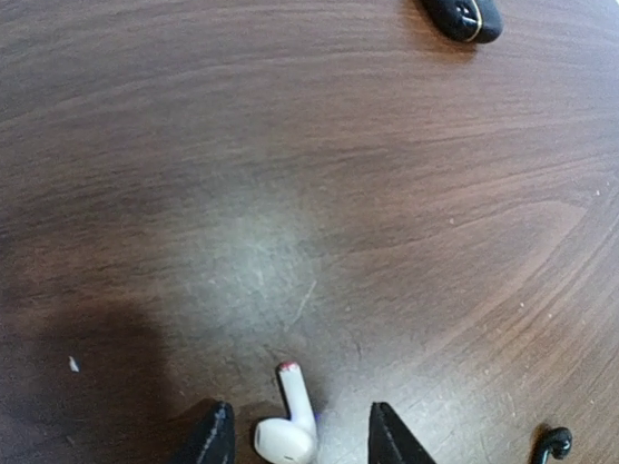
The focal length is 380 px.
Going by the hand-eye camera, the hand must shift toward the small black case located at (460, 6) up.
The hand-frame displacement from the fingertips to the white earbud located at (286, 442) is 0.5 cm to the left, 1.3 cm down and 0.1 cm forward.
The approach depth from the fingertips to the small black case located at (460, 6) is about 12.6 cm.
